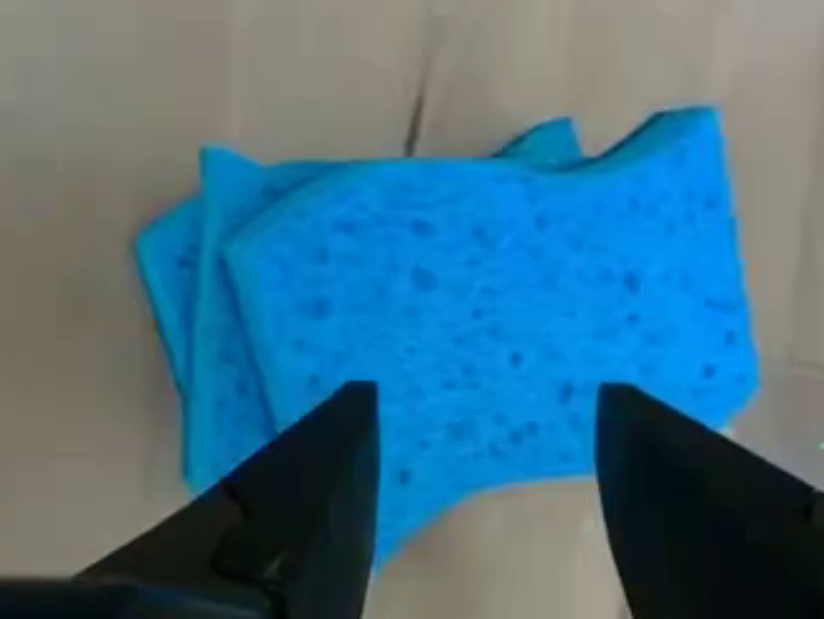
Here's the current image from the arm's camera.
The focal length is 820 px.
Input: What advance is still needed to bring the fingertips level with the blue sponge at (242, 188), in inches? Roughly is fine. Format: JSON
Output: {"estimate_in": 2}
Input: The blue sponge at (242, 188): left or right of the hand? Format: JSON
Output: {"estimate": "left"}
